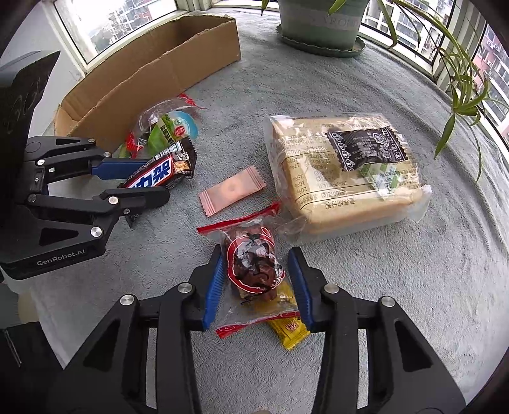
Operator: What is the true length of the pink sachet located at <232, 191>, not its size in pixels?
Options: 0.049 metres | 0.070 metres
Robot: 0.049 metres
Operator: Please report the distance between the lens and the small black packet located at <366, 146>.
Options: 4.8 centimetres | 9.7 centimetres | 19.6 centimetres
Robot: 9.7 centimetres
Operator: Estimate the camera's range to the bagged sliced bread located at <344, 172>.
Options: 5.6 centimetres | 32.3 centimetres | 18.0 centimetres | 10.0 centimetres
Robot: 10.0 centimetres
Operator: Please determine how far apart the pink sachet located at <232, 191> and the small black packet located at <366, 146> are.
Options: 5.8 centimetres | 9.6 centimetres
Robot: 9.6 centimetres
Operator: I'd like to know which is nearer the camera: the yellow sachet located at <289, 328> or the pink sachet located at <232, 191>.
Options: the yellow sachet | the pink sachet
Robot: the yellow sachet
